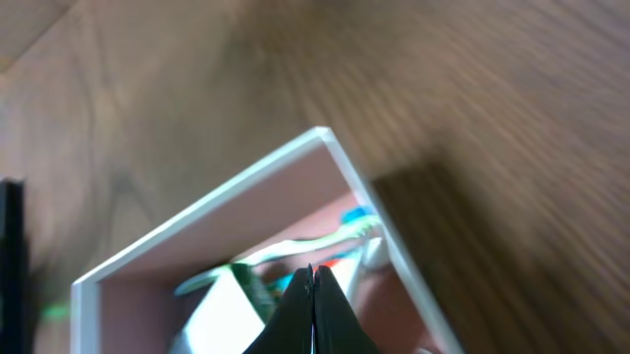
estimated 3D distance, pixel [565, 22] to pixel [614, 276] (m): 0.17
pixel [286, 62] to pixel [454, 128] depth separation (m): 0.09
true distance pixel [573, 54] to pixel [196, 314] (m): 0.31
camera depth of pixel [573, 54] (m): 0.21
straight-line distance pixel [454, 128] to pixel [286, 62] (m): 0.18
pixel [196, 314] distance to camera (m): 0.23
